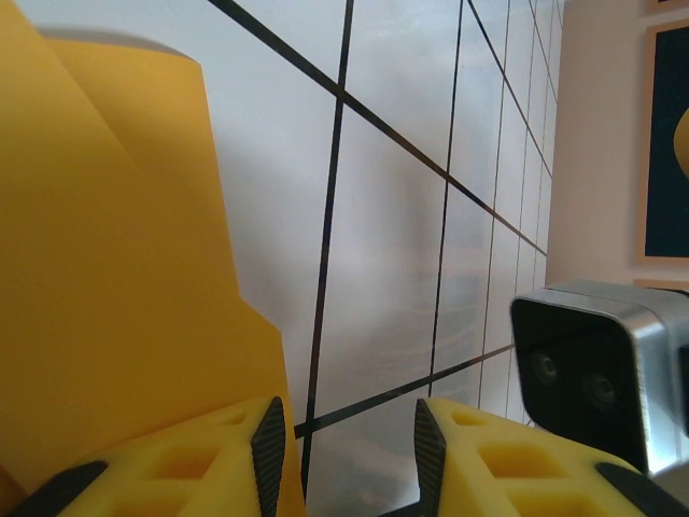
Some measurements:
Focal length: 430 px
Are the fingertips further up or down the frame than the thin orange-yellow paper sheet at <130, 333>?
down
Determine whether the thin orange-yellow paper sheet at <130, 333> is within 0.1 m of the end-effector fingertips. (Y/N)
Y
